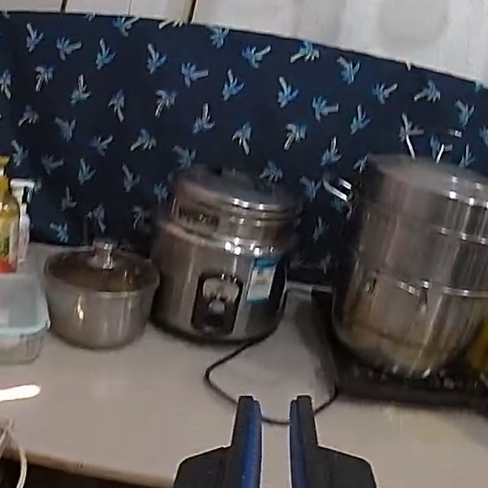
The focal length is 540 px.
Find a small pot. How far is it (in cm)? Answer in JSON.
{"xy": [101, 290], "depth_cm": 76.5}
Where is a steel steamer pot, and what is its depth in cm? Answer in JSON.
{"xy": [435, 230], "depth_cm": 73.9}
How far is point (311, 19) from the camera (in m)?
1.058
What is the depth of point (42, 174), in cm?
106.4
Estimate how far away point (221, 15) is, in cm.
103.9
